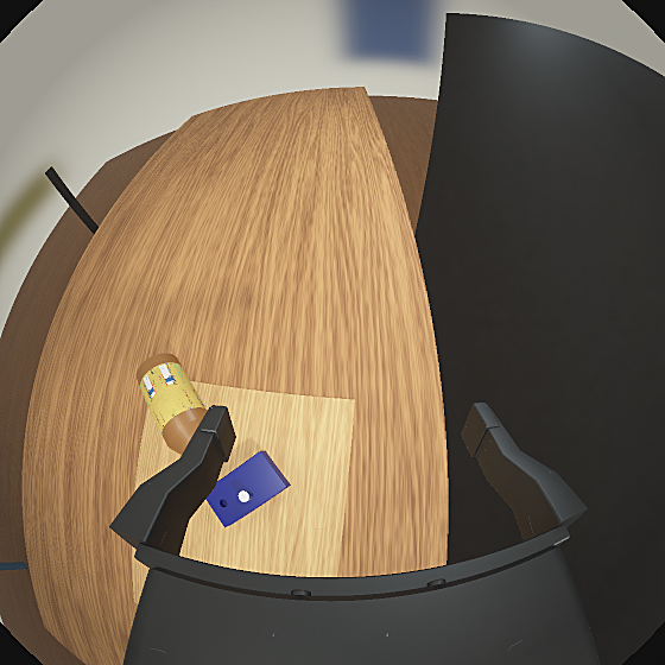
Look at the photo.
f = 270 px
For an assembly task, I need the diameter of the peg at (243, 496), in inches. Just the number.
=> 0.4
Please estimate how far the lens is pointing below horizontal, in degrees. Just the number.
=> 64
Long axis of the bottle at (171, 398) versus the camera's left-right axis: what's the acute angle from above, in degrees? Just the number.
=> 48
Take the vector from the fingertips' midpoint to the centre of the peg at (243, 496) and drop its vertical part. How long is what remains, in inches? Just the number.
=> 4.6
